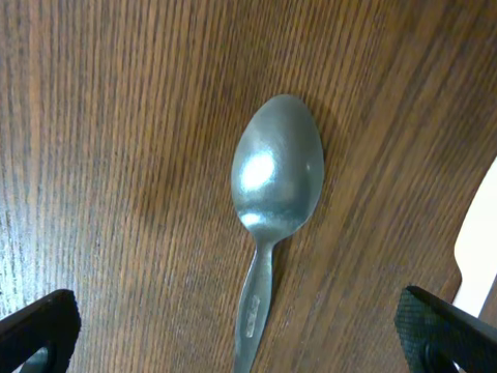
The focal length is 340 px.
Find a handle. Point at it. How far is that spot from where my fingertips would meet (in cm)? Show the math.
Where the fingertips would meet: at (237, 306), depth ≈ 9.5 cm
Handle: at (256, 293), depth ≈ 12.3 cm
Forward = object depth - fingertip depth = 12.3 - 9.5 = 2.8 cm
Right of the fingertips ≈ 0.7 cm
Down from the fingertips ≈ 0.5 cm
Straight-line distance = √(forward² + right² + down²) = √(2.8² + 0.7² + 0.5²) = 2.9 cm
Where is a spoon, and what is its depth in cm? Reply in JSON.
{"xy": [279, 160], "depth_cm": 9.8}
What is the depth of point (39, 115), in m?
0.098
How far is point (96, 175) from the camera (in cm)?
10.8
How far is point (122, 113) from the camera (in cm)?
10.1
